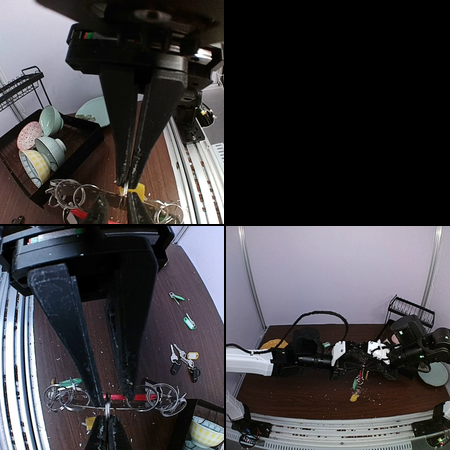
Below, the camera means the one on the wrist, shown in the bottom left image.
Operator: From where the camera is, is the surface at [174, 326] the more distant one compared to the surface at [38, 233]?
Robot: yes
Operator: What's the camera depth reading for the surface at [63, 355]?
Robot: 0.343 metres
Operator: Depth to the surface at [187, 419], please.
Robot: 0.294 metres
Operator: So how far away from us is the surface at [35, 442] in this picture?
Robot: 0.256 metres
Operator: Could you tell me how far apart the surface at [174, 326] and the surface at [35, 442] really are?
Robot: 0.485 metres
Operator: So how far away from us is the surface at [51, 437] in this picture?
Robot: 0.270 metres
